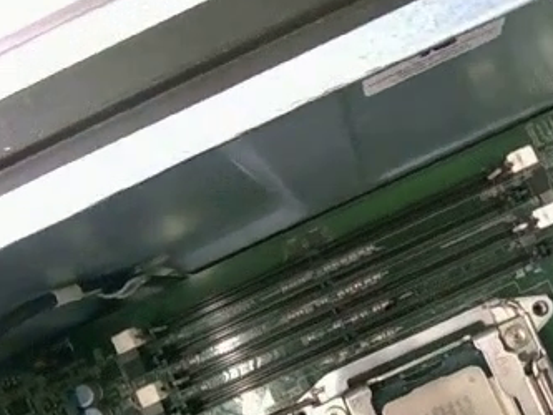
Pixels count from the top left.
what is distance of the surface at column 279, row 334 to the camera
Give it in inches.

Looks like 9.3 inches.

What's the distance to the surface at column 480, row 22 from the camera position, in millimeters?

Depth: 90 millimeters.

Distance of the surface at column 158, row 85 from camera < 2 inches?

nope

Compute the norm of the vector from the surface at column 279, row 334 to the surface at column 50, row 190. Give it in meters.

About 0.150 meters, straight-line.

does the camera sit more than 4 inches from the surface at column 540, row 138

yep

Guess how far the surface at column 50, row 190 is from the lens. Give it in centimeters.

Estimated at 9.6 centimeters.

